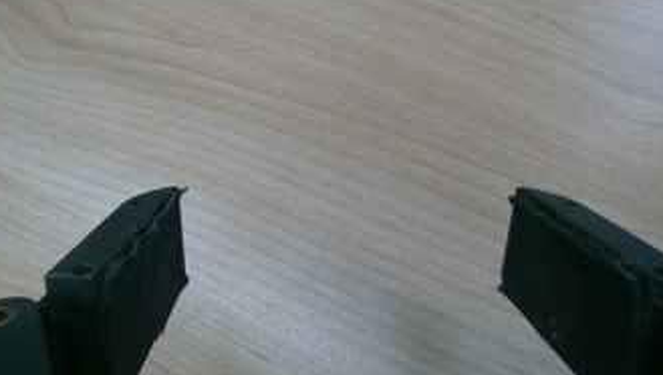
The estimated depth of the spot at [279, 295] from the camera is 13.5 cm.
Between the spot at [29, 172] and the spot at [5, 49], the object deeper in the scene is the spot at [5, 49].
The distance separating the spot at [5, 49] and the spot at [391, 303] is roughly 19.4 cm.
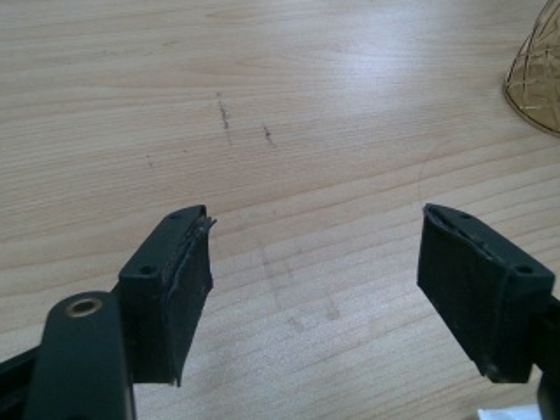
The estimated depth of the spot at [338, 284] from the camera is 16.4 cm.
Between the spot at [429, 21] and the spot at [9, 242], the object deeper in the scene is the spot at [429, 21].
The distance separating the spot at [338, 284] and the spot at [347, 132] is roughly 9.1 cm.
